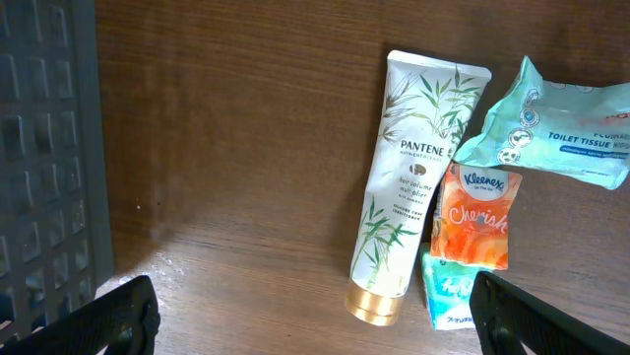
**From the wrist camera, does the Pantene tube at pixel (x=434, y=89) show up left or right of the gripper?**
Right

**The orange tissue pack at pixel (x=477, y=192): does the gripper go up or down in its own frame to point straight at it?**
Down

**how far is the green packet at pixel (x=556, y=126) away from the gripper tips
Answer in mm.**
208 millimetres

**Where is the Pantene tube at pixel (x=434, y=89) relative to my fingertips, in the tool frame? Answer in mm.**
87 millimetres right; 28 millimetres up; 168 millimetres forward

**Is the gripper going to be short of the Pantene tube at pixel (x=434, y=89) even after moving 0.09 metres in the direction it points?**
Yep

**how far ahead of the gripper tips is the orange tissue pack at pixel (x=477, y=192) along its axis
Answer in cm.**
13.9 centimetres

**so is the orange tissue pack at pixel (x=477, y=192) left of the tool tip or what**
Nope

